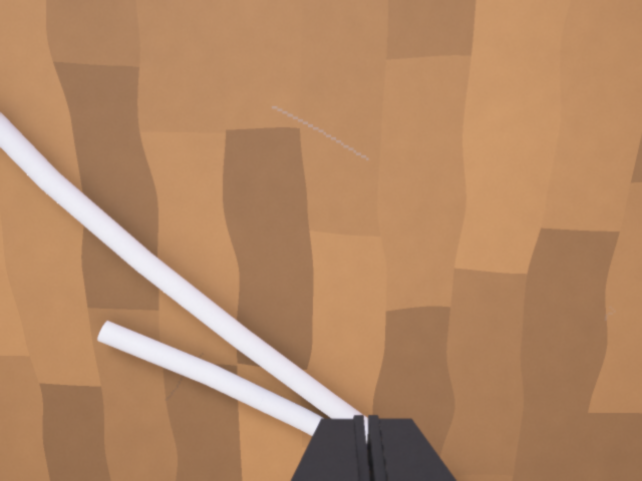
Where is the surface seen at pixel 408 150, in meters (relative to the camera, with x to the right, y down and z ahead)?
(0.023, -0.024, 0.156)

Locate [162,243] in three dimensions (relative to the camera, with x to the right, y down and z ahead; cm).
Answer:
(-4.5, 0.1, 16.9)

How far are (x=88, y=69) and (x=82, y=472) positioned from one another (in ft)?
0.428

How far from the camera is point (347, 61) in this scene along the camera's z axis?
15.0cm

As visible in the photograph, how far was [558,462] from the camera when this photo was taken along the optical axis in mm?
186

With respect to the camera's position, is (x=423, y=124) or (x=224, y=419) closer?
(x=423, y=124)

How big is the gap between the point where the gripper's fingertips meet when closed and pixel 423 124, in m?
0.083

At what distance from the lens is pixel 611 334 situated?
0.560 ft

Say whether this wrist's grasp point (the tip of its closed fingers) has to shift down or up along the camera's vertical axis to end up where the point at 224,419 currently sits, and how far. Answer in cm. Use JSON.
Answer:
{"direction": "down", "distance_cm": 2.0}

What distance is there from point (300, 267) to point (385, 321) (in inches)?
1.17

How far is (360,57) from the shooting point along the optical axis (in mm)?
149

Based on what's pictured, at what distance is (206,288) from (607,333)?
0.381 feet

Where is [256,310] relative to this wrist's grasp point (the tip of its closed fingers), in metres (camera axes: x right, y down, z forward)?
(-0.027, -0.016, 0.066)

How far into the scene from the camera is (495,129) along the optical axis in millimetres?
153

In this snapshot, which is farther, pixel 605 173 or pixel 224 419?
pixel 224 419

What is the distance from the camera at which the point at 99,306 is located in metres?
0.177

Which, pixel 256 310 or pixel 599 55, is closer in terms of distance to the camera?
pixel 599 55

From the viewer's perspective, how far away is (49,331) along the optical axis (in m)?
0.180

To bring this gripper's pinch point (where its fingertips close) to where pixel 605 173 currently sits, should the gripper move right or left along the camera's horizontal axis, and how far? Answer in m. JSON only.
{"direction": "right", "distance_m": 0.066}

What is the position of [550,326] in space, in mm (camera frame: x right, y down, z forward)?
(66, 25, 171)

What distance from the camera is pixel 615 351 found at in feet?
0.566

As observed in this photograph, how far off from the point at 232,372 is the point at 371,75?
0.316 feet

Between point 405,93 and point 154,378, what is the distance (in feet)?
0.371

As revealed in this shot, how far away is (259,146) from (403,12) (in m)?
0.050

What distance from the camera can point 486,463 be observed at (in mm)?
188
